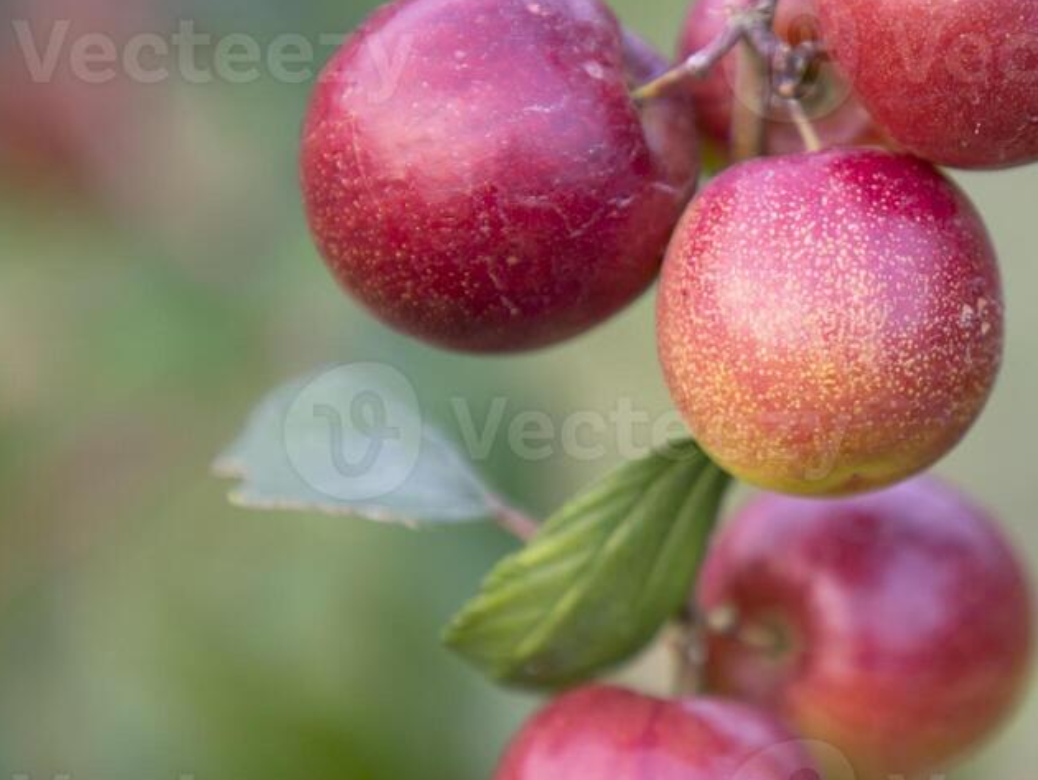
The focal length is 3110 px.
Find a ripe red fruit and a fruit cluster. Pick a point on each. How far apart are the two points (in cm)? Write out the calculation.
Ripe red fruit: pixel (493, 160), depth ≈ 23.7 cm
Fruit cluster: pixel (786, 398), depth ≈ 23.3 cm
Gap in the image plane ≈ 2.9 cm
Depth gap = 23.7 - 23.3 = 0.4 cm
Distance = sqrt(gap in the image plane^2 + depth gap^2) = sqrt(2.9^2 + 0.4^2) = 2.9 cm
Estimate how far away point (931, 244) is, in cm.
23.4
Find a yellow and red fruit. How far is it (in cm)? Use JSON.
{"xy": [831, 320], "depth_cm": 23.0}
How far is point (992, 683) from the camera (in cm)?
28.3
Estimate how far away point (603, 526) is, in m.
0.247
